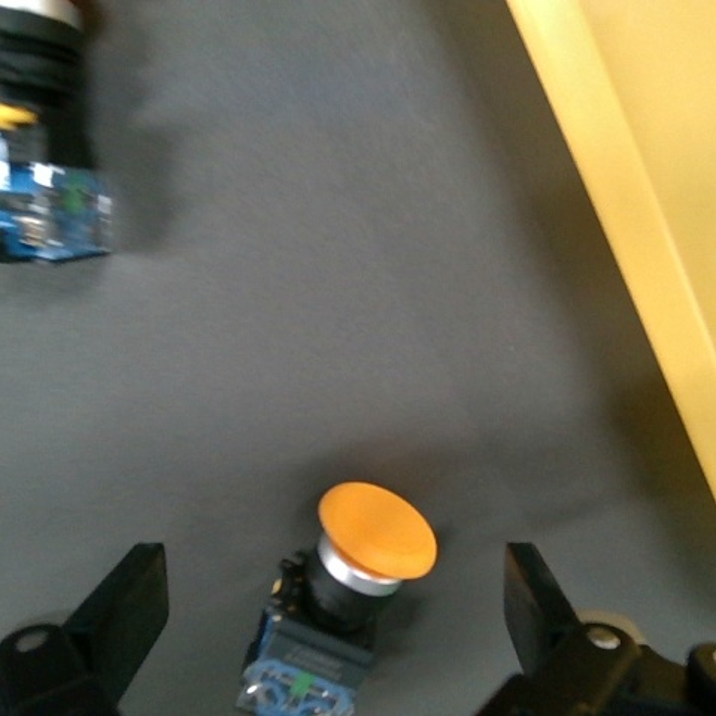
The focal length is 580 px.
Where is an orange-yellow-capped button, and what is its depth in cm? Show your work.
Location: (376, 530)
Edges: (320, 506), (436, 557)
Size in pixels = √((436 - 320)² + (557 - 506)²) = 127 px
Physical size ≈ 3.9 cm
Depth = focal length · physical size / size in pixels = 580 · 3.9 / 127 = 17.8 cm
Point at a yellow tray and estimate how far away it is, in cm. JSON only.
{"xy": [694, 105], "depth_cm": 16.7}
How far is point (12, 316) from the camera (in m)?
0.185
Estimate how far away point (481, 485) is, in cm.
19.9
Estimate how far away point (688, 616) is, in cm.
21.0
